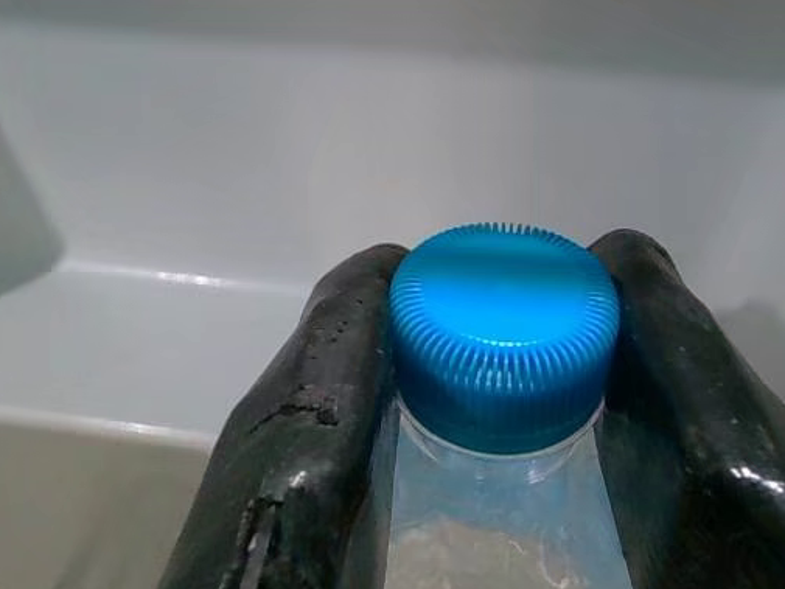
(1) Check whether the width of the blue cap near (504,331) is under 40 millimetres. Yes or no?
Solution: Yes.
